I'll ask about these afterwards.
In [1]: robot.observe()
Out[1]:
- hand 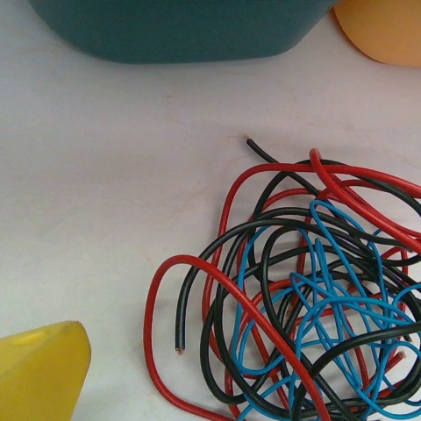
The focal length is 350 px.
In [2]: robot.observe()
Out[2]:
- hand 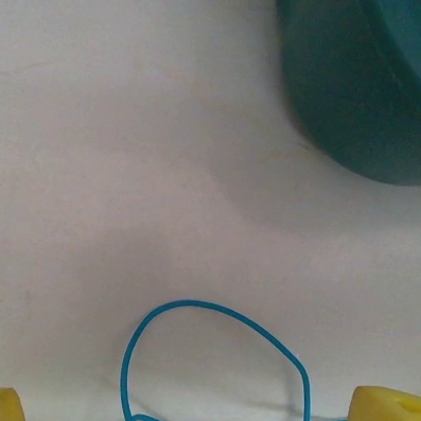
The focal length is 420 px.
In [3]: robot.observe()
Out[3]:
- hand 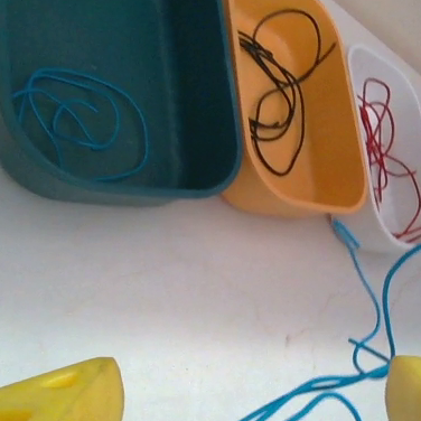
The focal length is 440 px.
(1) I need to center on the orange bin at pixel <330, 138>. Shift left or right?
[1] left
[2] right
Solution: 2
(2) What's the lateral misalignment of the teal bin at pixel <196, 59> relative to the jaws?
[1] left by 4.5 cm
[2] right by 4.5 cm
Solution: 1
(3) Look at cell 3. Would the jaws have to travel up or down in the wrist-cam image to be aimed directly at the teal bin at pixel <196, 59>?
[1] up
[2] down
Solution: 1
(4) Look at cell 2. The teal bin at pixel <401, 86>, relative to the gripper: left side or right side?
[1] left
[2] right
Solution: 2
